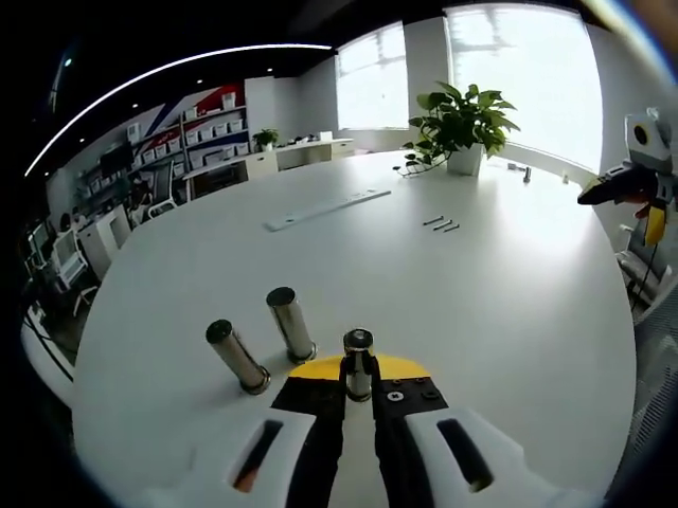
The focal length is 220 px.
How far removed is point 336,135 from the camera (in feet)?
13.116

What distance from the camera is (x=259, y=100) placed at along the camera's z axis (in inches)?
153.83

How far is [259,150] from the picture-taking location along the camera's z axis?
2.978m

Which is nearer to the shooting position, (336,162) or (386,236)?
(386,236)

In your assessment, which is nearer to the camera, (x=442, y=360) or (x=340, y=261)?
(x=442, y=360)

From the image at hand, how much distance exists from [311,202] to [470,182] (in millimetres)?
505

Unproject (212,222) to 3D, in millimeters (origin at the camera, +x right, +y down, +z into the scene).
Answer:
(-335, -83, 448)

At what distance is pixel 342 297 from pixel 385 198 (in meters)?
0.322

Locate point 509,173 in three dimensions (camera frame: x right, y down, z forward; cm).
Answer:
(76.8, -42.2, 86.2)

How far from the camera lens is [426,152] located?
691 millimetres

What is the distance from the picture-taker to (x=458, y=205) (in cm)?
43.9

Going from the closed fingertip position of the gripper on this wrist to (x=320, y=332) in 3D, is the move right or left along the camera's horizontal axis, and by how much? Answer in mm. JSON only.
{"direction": "left", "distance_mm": 34}

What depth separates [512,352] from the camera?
148mm

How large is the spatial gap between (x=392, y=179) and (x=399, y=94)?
9.488 feet

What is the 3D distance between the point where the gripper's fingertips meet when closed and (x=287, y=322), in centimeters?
5.5

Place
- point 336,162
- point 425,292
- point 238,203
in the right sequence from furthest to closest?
point 336,162 → point 238,203 → point 425,292

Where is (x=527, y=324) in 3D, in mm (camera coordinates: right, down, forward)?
(174, 67, 170)

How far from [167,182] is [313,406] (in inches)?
87.36

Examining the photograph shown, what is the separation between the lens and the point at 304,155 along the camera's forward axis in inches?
141.03

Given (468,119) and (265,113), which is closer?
(468,119)

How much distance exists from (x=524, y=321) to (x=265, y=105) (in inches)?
227.30

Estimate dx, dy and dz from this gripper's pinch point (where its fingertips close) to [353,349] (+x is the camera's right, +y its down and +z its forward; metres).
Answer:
(-0.004, -0.015, -0.017)

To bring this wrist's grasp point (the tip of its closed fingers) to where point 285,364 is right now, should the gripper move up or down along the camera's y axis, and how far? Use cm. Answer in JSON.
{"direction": "down", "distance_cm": 2.8}

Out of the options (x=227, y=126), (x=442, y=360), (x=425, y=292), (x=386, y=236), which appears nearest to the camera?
(x=442, y=360)

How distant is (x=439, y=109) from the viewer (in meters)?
0.671

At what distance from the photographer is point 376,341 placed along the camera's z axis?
0.179 metres

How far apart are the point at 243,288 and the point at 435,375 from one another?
0.226 meters
